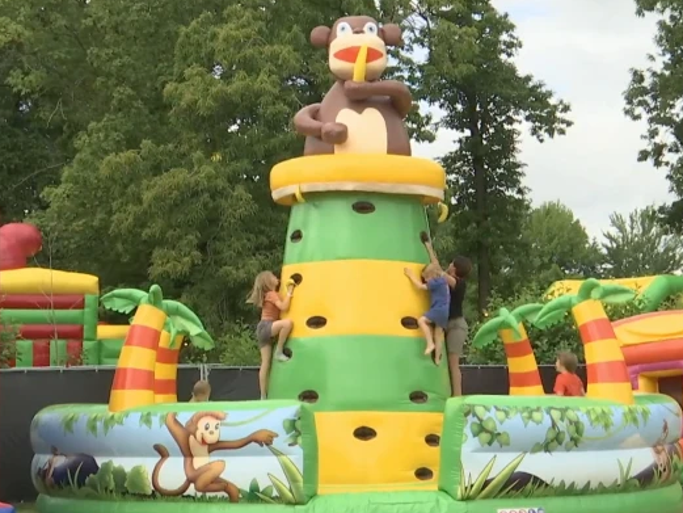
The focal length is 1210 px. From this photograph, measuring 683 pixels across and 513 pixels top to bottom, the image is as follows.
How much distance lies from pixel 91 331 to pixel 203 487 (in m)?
13.5

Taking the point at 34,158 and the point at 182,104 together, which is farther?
the point at 34,158

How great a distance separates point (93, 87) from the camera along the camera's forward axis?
88.1 ft

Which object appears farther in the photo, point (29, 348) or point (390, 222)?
point (29, 348)

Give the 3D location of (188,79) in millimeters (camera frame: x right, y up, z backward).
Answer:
(-2814, 3250, -22429)

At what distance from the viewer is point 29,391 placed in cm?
1239

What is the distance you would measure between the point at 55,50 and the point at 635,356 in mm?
17142

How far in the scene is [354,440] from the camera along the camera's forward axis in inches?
353

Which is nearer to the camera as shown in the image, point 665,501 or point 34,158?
point 665,501

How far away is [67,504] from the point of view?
30.3 ft

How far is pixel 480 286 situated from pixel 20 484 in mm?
18923

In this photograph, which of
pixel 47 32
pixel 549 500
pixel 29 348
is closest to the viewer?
pixel 549 500

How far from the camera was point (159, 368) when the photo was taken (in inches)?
425

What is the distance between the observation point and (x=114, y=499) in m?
8.85

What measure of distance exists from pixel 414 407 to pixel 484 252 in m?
21.4

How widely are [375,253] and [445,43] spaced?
1583 centimetres

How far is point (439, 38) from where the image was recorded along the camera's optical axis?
80.7 ft

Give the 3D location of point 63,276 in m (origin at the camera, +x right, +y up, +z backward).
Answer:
(-4.85, -0.34, -21.34)

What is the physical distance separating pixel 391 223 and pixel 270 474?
7.66ft

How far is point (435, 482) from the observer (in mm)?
9011

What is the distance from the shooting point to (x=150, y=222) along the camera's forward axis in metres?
22.7

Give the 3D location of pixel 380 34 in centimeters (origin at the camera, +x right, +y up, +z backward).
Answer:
(33, 185, -1017)

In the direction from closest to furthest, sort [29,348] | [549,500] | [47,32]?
[549,500]
[29,348]
[47,32]
